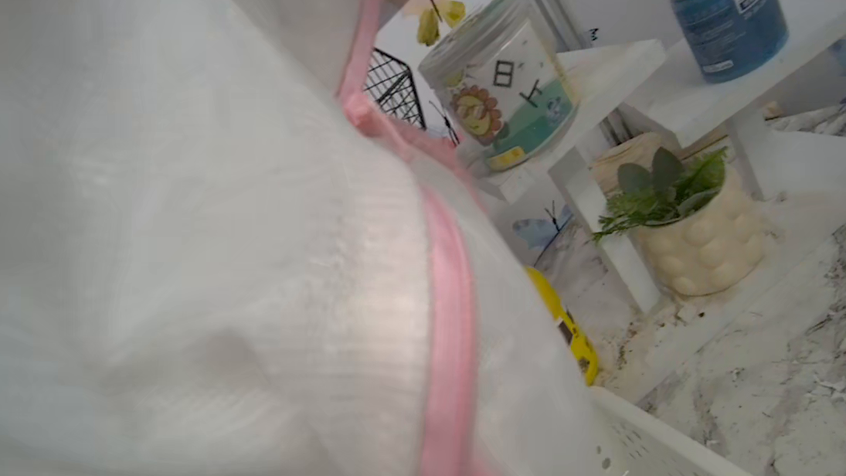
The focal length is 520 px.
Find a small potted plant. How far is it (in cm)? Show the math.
Position in the image: (684, 209)
Edges: (650, 166), (705, 293)
Span in the image = sqrt((705 - 650)^2 + (293 - 166)^2) = 138 px
Actual span: about 11.7 cm
Distance from the camera = focal length * actual span / span in the image = 520 * 11.7 / 138 = 44.1 cm
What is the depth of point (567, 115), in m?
0.359
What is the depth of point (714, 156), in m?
0.388
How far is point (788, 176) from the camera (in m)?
0.510
